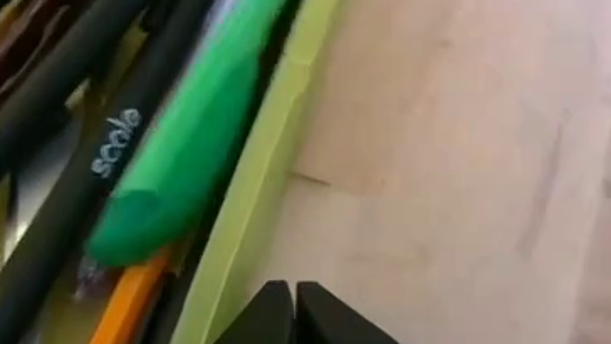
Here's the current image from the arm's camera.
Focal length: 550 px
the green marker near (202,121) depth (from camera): 10.8 centimeters
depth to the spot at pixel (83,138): 11.7 centimeters
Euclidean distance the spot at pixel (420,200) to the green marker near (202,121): 5.1 centimeters
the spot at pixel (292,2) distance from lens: 13.4 centimeters
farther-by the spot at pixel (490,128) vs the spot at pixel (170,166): 3.2 centimeters
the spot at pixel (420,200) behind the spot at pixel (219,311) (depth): 2.3 centimeters
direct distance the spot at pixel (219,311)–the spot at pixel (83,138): 5.1 centimeters
